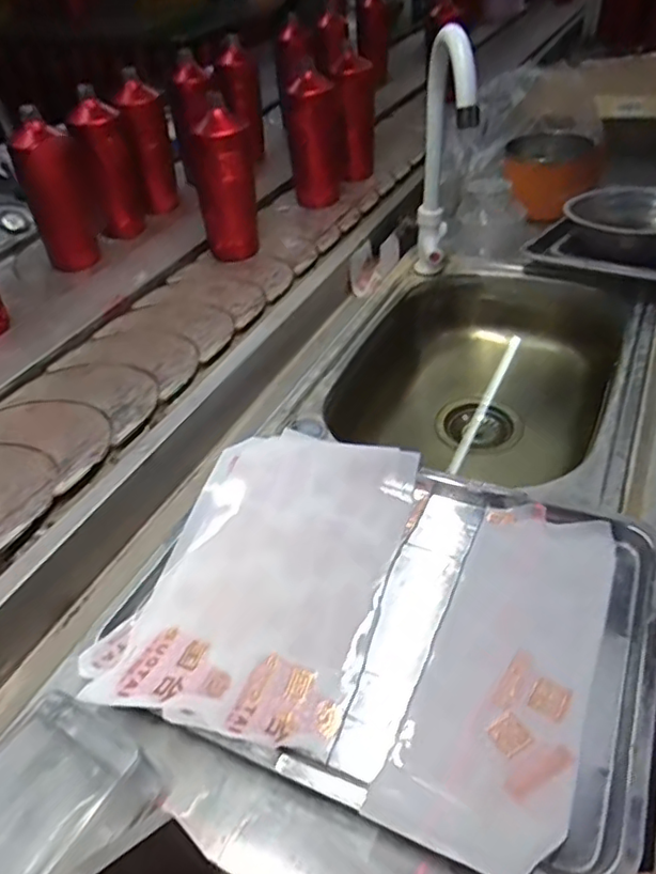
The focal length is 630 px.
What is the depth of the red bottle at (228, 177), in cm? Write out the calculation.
Edges: (215, 92), (233, 262)
Actual size ≈ 23.5 cm
Size in pixels = √((233 − 215)² + (262 − 92)²) = 171 px
Distance = focal length × actual size / size in pixels = 630 × 23.5 / 171 = 86.6 cm
